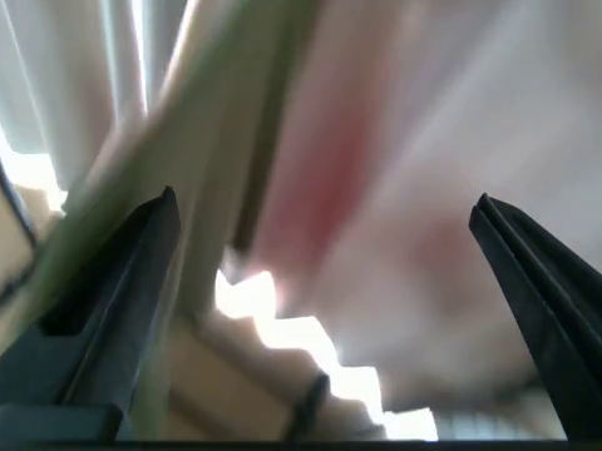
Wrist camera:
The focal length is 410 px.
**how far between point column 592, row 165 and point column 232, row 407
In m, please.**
~0.812 m

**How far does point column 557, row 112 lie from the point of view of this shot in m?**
~0.369 m

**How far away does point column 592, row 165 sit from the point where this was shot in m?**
~0.397 m

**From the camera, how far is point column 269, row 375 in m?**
~0.952 m

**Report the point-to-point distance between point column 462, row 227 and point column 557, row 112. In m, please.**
~0.191 m

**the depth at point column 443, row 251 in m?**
~0.573 m

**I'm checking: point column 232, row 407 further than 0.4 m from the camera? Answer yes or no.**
yes

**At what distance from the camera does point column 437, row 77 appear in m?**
~0.386 m

